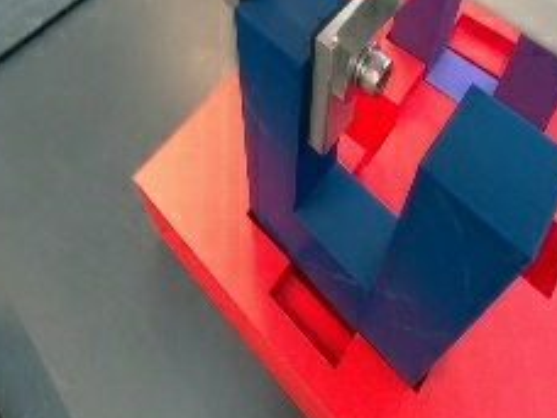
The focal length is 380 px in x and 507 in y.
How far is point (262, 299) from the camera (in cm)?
18.5
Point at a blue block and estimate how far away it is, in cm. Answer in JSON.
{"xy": [482, 204], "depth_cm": 9.4}
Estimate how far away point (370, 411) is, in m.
0.16
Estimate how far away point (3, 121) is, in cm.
31.7
